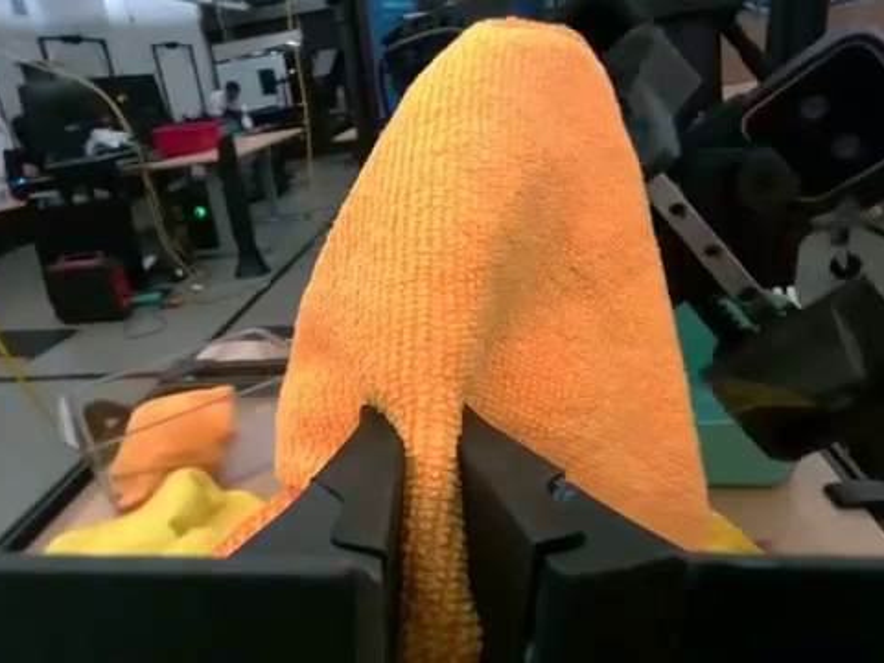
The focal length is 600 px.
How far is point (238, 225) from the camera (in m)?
4.44
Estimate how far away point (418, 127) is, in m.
0.12
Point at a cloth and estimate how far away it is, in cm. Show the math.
Pixel: (181, 426)
Opposite edges: (111, 466), (233, 415)
Span in the image = √((233 − 111)² + (466 − 415)²) = 132 px
Physical span ≈ 12.4 cm
Depth = focal length × physical span / span in the image = 600 × 12.4 / 132 = 56.4 cm
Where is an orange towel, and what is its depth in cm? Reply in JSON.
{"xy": [488, 306], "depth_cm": 11.6}
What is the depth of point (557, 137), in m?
0.14
